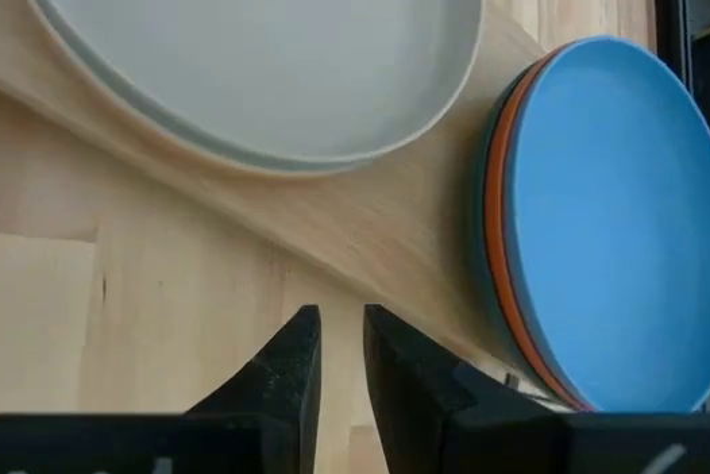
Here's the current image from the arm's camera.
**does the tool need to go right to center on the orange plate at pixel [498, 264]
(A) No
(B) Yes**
B

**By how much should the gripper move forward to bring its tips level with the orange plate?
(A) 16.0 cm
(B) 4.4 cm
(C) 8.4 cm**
C

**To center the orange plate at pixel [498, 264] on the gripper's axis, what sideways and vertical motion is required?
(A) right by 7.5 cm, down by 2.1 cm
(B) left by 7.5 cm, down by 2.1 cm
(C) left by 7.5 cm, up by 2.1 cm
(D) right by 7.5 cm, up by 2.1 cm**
A

